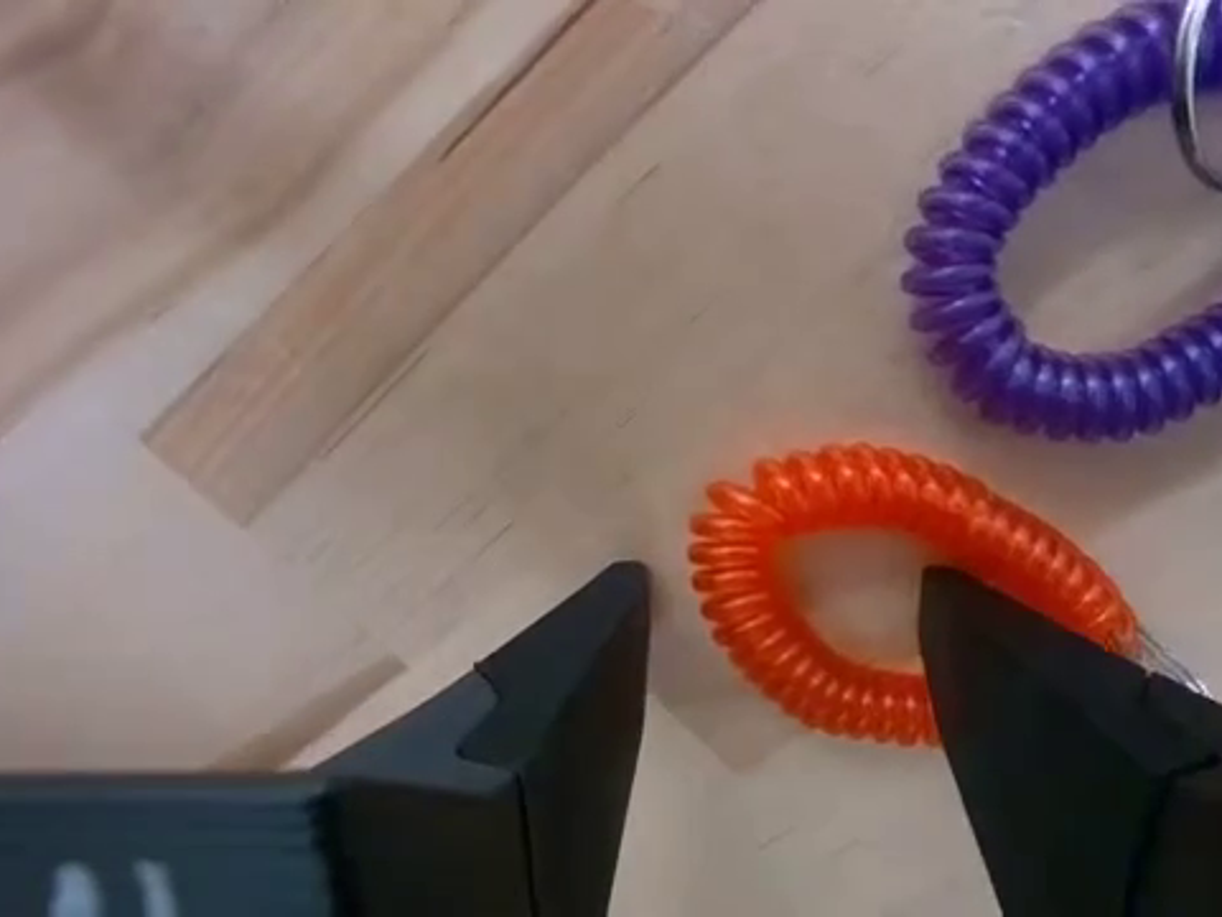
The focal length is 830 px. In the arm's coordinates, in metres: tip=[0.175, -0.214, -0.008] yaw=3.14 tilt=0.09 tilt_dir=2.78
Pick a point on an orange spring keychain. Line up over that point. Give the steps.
Orange spring keychain: at (894, 592)
Where the gripper would land: (801, 610)
Offset right in the picture ≈ 0.012 m
Offset up in the picture ≈ 0.001 m
Picture right, in the arm's axes = (cos(yaw), sin(yaw)) = (cos(3.14), sin(3.14)) = (-1.000, 0.002)
Picture up, in the arm's axes = (-sin(yaw), cos(yaw)) = (-0.002, -1.000)
Move = offset right * picture right + offset up * picture up = 0.012 * (-1.000, 0.002) + 0.001 * (-0.002, -1.000) = (-0.012, -0.001) m
Goal = tip + move = (0.175, -0.214) + (-0.012, -0.001) = (0.163, -0.215) m
Length of the move = sqrt((-0.012)^2 + (-0.001)^2) = 0.012 m
Lined up before the move (within 0.02 m)? 0.012 < 0.02, so yes
